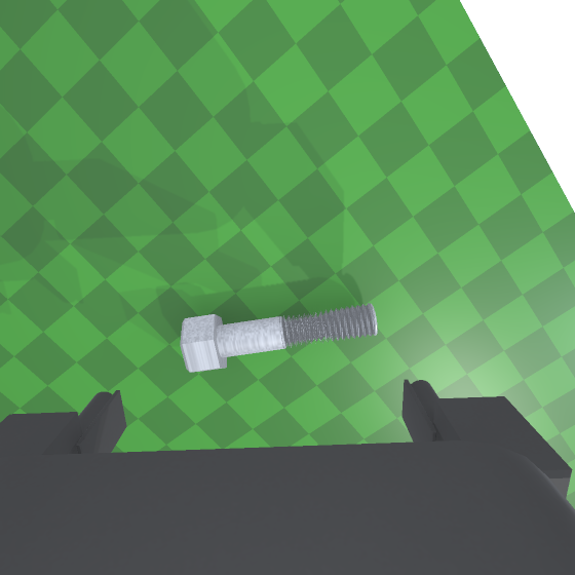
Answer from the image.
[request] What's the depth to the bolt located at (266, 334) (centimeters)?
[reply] 13.7 cm.
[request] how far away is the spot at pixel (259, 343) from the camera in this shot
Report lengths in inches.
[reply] 5.4 in.
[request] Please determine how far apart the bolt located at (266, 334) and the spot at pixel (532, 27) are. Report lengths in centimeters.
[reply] 12.8 cm.
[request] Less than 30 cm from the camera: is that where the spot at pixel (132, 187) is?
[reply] Yes.
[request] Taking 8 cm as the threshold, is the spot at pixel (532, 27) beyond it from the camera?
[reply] Yes.
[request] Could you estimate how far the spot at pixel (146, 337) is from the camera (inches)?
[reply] 6.0 in.
